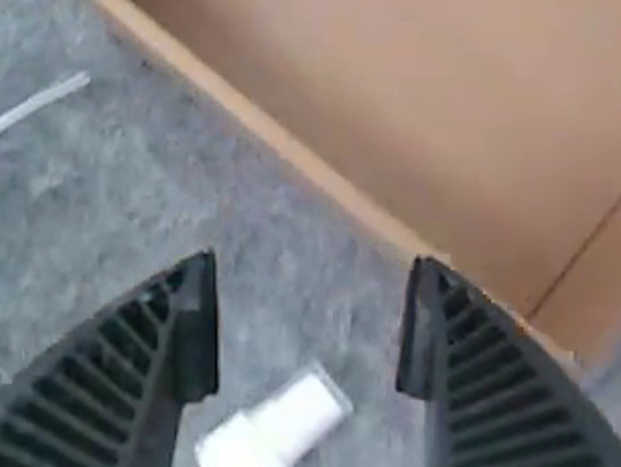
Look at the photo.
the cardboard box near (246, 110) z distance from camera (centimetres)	22.8
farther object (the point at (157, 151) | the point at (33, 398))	point at (157, 151)
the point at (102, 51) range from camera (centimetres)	27.2
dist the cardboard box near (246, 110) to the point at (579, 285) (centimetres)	11.4
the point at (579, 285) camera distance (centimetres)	27.1
